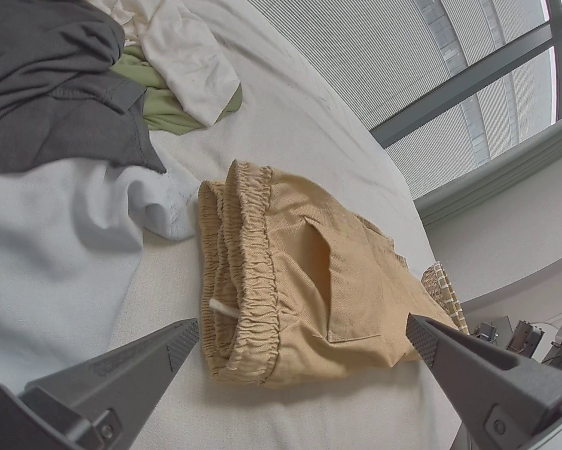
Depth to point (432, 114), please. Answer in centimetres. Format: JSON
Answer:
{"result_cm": 106.9}
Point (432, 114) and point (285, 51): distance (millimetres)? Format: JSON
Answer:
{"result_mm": 1006}
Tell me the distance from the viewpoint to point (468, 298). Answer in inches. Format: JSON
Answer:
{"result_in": 56.3}
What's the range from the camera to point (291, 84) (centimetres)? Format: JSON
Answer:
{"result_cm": 46.1}
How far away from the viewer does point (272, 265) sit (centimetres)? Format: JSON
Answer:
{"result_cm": 14.9}
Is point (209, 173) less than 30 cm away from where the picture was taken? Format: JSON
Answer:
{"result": true}
